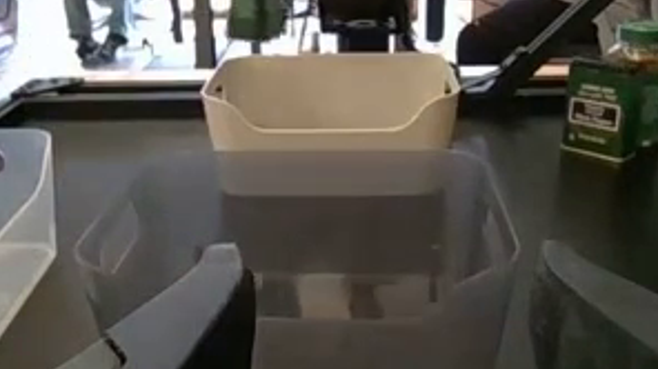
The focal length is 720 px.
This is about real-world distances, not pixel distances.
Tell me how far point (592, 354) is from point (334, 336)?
0.844ft

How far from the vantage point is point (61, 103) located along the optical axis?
0.905 m

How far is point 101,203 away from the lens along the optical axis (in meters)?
0.649

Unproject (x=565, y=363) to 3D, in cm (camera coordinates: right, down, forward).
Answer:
(3.0, 2.3, 9.2)

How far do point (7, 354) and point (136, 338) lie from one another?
0.387m

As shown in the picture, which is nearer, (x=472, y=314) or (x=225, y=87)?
(x=472, y=314)

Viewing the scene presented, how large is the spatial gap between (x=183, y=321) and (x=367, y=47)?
656 millimetres

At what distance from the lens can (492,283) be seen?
1.072ft

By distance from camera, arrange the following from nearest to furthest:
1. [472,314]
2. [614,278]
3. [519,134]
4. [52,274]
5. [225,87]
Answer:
1. [614,278]
2. [472,314]
3. [52,274]
4. [225,87]
5. [519,134]

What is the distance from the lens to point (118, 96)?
3.014 ft

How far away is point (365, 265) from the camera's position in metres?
0.461

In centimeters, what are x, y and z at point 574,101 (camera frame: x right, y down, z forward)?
(25.2, -8.6, 73.9)

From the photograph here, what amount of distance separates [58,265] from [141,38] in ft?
10.528

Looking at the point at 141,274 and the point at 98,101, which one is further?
the point at 98,101

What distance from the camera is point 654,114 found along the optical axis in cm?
73.7

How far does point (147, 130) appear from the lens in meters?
0.858

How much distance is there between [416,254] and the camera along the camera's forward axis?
18.01 inches

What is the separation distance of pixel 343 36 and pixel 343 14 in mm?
25

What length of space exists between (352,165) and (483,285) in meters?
0.137

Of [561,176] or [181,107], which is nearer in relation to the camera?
[561,176]

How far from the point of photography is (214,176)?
0.434 m

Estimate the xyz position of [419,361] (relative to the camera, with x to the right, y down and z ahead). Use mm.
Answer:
(42, 83, 343)

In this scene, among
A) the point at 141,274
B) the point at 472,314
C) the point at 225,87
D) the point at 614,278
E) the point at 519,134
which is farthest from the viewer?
the point at 519,134
